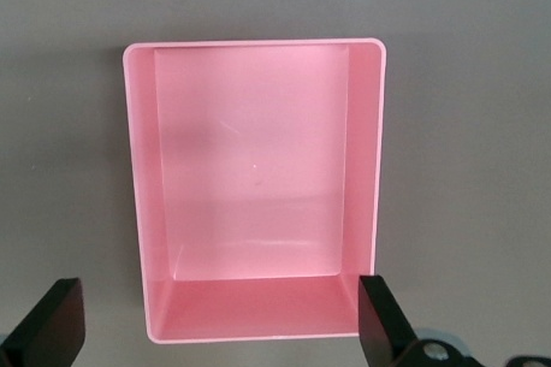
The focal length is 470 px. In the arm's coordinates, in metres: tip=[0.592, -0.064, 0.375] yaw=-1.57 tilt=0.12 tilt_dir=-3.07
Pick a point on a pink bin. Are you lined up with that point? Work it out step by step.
Pink bin: pixel (255, 134)
Going straight down, the gripper lands at: (235, 90)
Gap right in the picture ≈ 0.022 m
Gap up in the picture ≈ -0.052 m
Picture right, in the arm's axes = (cos(yaw), sin(yaw)) = (cos(-1.57), sin(-1.57)) = (0.001, -1.000)
Picture up, in the arm's axes = (-sin(yaw), cos(yaw)) = (1.000, 0.001)
Move = gap right × picture right + gap up × picture up = 0.022 × (0.001, -1.000) + (-0.052) × (1.000, 0.001) = (-0.052, -0.022) m
New position = tip + move = (0.592, -0.064) + (-0.052, -0.022) = (0.540, -0.086) m
Distance to move = √((-0.052)² + (-0.022)²) = 0.056 m
Lined up (within 0.02 m)? 0.056 ≥ 0.02, so no
